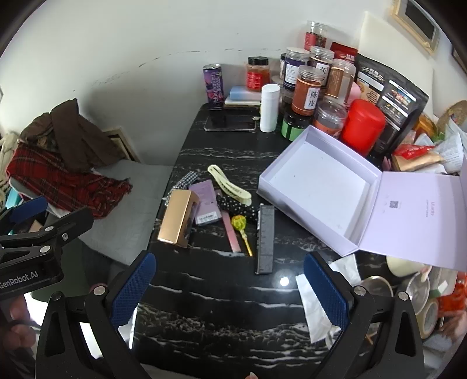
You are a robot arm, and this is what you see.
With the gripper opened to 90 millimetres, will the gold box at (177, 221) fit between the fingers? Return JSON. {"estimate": true}
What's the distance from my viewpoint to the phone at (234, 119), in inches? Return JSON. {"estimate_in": 19.4}
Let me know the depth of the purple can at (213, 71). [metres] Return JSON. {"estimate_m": 0.429}
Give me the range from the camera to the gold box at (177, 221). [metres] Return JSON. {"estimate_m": 0.298}
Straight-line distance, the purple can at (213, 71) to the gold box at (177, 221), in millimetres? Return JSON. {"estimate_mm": 433}
